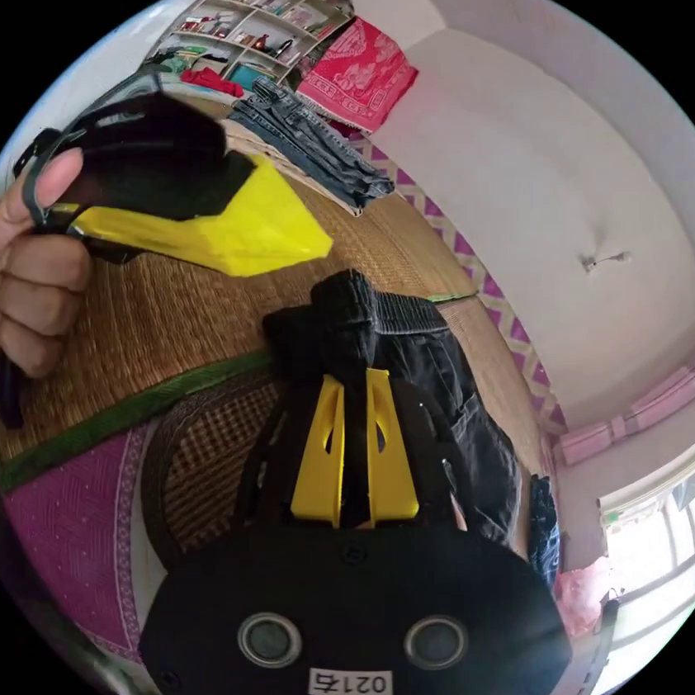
**Question:** Say the depth of the point at (538, 290).
**Answer:** ~2.41 meters

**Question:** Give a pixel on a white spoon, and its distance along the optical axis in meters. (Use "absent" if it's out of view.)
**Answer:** absent

